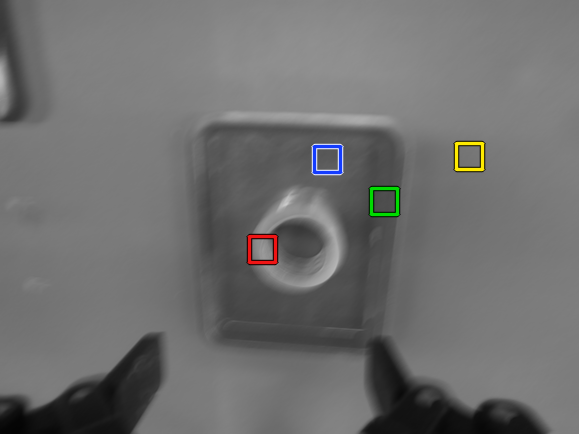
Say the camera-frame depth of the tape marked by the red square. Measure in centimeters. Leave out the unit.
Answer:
43.5
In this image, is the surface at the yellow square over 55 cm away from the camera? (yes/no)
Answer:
No.
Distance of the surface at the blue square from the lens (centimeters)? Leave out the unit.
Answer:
44.5
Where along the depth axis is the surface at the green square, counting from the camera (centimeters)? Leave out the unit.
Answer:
45.1
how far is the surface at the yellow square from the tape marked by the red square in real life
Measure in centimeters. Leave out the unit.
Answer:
27.9
